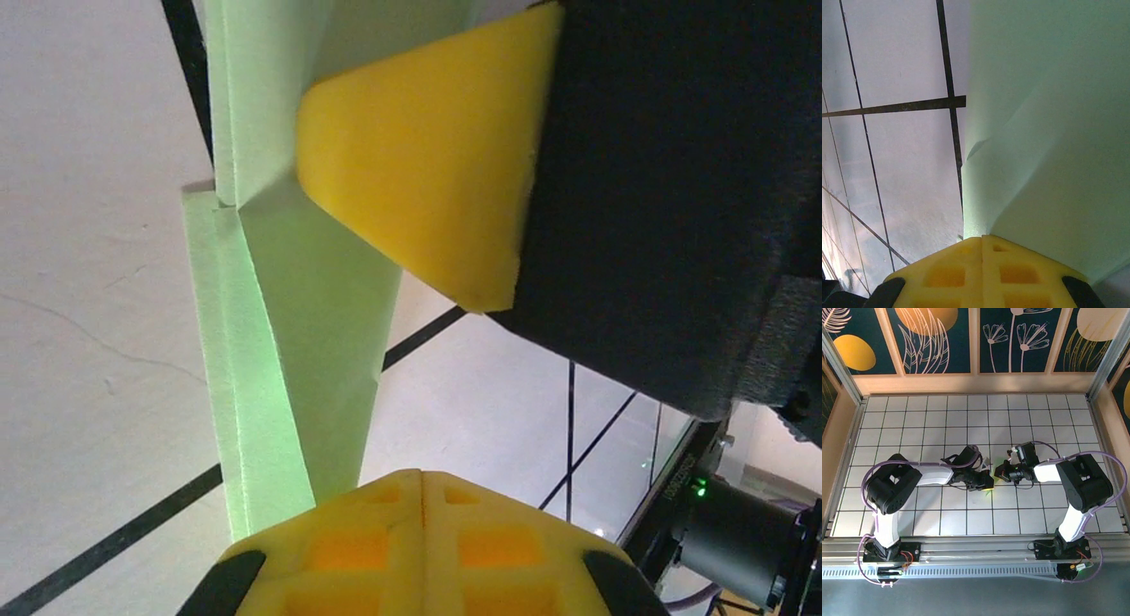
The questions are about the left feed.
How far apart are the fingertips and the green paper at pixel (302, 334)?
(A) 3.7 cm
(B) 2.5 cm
A
